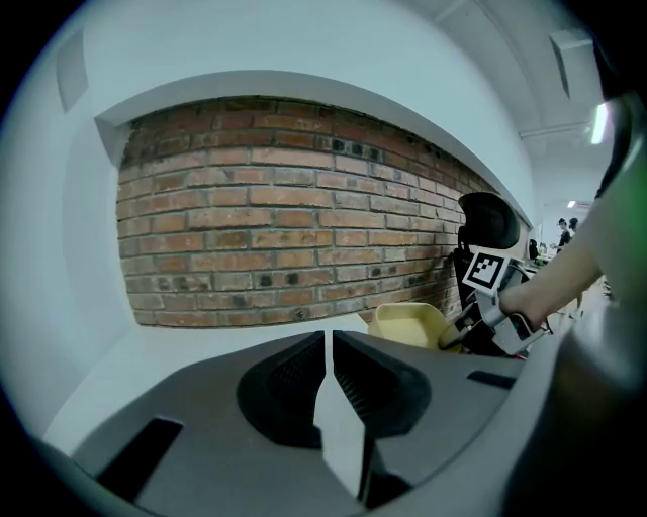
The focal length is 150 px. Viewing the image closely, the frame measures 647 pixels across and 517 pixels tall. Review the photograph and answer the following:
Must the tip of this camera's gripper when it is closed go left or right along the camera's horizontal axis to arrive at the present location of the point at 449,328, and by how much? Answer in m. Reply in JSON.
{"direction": "right", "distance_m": 0.212}

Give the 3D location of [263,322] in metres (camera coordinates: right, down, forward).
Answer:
(-0.194, 0.202, 0.436)

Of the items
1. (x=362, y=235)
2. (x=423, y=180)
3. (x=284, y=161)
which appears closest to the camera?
(x=284, y=161)

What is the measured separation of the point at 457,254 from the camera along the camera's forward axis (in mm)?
608

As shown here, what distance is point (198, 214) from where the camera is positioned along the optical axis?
1.100 ft

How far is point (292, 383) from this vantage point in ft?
0.21

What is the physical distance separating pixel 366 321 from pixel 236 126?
78.2 cm

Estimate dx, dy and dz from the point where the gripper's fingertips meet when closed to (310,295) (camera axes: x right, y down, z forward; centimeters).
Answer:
(-5.4, 6.4, 35.9)

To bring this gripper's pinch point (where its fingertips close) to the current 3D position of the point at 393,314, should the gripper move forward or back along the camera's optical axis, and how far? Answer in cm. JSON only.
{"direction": "forward", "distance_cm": 15.1}

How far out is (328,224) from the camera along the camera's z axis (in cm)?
44.7

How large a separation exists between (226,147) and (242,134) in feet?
0.19

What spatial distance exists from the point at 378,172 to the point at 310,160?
0.23 metres

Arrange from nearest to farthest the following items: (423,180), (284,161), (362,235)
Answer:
(284,161) → (362,235) → (423,180)

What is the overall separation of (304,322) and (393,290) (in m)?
0.36

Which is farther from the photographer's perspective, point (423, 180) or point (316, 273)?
point (423, 180)

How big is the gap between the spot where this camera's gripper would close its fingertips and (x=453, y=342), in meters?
0.25

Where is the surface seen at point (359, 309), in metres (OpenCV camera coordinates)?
(0.123, 0.189, 0.536)

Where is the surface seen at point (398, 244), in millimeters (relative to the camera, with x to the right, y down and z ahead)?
(275, -49, 542)

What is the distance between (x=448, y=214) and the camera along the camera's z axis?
61.6cm

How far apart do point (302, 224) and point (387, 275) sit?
0.36 meters

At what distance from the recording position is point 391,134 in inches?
18.07

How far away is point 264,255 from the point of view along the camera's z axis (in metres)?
0.41

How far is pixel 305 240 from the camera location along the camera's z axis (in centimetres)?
43.6

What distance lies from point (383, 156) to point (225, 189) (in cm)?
51.7

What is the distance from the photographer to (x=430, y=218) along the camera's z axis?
57.8 centimetres

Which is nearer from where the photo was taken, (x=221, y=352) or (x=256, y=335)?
(x=221, y=352)
